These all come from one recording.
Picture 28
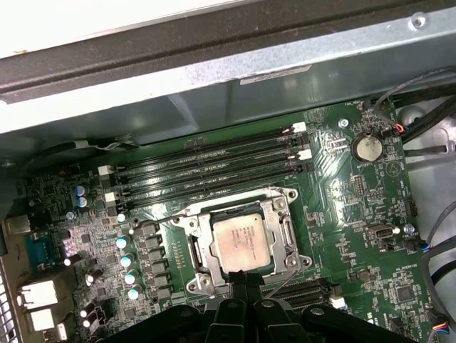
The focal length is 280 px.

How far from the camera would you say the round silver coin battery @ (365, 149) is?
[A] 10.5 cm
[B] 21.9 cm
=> B
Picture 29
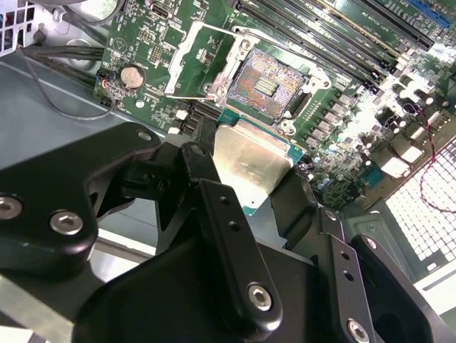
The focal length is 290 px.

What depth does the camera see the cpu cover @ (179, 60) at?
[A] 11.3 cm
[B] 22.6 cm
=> B
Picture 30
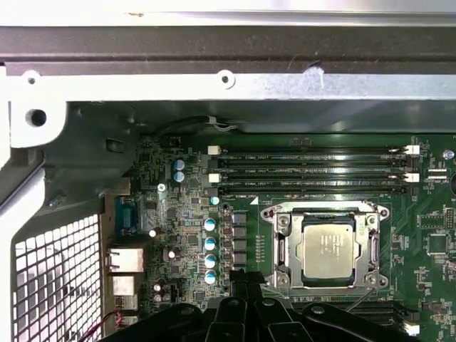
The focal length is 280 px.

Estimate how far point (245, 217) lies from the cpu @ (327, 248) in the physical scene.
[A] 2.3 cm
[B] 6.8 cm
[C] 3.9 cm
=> B
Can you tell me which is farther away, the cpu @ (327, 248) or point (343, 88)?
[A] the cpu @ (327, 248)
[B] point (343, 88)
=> A
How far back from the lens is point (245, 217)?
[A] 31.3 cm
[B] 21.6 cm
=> B
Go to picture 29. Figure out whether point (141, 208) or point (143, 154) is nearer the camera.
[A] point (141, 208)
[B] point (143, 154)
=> B
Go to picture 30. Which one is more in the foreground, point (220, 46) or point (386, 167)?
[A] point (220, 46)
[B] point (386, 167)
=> A
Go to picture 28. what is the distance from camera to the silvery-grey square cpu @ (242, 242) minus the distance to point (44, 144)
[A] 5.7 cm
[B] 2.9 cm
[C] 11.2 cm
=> A
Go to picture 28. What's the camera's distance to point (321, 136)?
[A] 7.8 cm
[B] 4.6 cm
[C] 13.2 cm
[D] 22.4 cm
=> D
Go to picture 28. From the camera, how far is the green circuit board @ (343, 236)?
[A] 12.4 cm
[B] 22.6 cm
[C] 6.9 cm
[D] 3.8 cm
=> B
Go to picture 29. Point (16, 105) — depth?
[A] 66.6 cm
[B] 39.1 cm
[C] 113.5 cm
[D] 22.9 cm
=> D
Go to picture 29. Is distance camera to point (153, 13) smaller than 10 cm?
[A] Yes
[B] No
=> B
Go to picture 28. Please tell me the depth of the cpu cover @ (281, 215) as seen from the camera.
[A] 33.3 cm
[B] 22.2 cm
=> B
